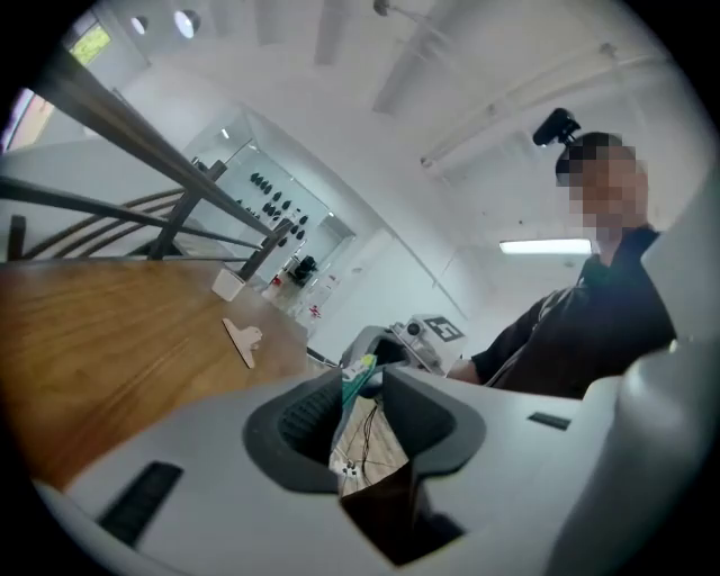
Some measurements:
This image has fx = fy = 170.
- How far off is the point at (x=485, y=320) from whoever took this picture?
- 2.9 m
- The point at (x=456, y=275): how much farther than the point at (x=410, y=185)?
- 0.5 m
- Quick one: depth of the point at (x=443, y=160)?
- 2.0 m
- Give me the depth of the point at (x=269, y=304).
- 0.8 m
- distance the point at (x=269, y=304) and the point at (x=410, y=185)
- 2.6 m
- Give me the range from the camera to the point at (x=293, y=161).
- 3.3 m
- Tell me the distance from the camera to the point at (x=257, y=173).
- 3.3 m
